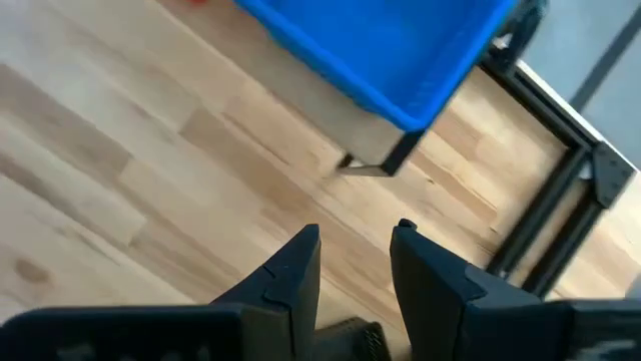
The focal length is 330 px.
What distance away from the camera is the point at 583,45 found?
0.411 metres

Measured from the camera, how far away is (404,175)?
0.380 meters

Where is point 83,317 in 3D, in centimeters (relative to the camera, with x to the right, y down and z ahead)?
(-2.6, 1.4, 3.4)

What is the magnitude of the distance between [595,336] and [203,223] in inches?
13.80

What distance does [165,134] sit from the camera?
1.108 ft

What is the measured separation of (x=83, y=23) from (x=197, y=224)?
232 mm

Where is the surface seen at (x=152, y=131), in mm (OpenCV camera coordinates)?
(-181, -52, 336)

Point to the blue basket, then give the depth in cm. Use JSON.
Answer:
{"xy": [390, 50], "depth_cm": 21.5}

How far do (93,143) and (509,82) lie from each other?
1.511 ft

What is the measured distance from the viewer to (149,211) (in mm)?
337

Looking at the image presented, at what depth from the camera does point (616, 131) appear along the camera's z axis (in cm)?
41.8

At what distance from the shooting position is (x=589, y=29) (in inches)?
16.24

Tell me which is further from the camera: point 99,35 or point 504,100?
point 504,100

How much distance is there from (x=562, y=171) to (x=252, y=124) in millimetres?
380

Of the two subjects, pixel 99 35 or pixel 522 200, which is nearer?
pixel 99 35

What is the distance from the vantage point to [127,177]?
1.092 ft

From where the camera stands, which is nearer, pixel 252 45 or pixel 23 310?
pixel 252 45

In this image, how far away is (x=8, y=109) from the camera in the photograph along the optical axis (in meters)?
0.315
